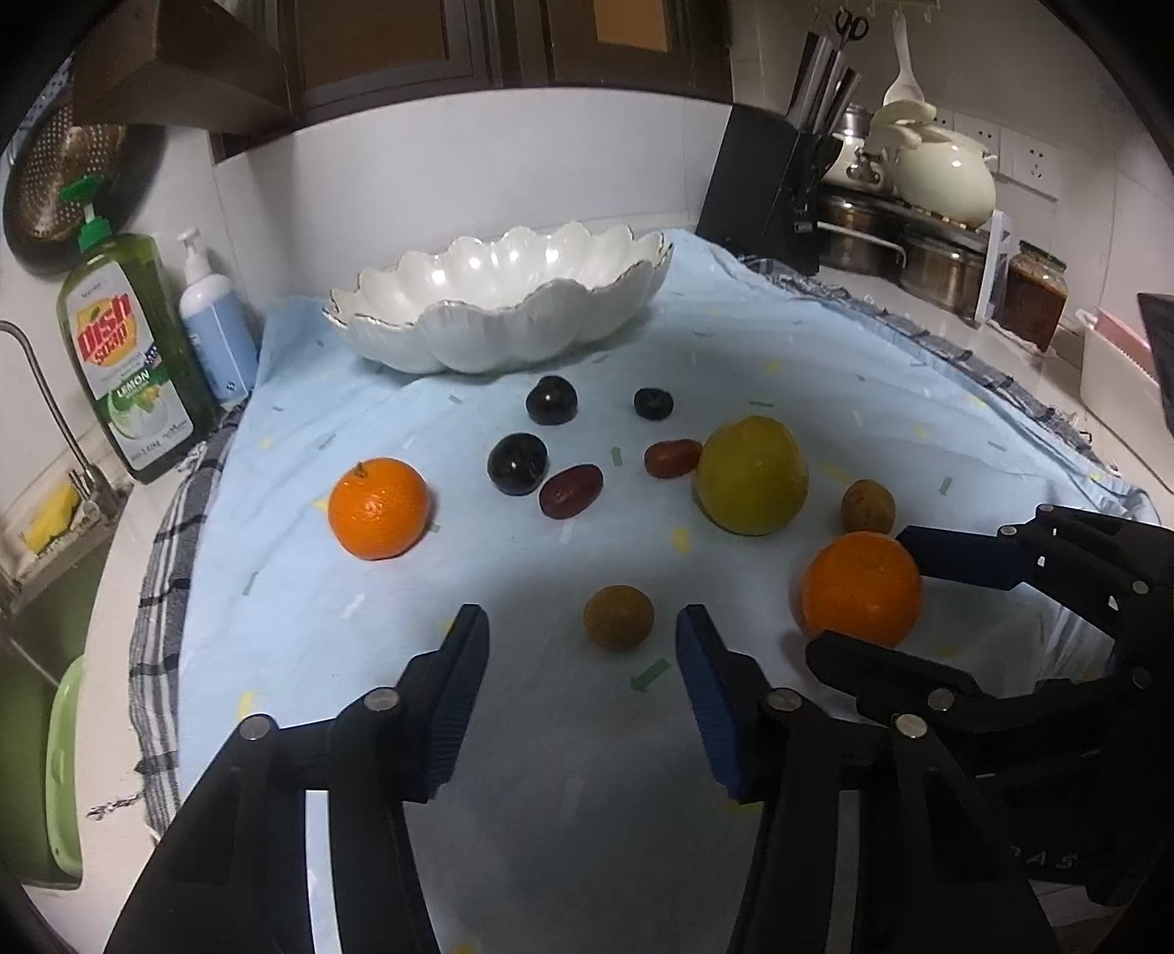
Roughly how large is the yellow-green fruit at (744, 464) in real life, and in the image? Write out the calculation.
Real span ≈ 4.8 cm
Endpoints: (728, 423), (772, 533)
Span in pixels = √((772 - 728)² + (533 - 423)²) = 118 px
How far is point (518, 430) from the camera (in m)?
0.251
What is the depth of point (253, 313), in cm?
35.2
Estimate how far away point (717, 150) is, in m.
0.518
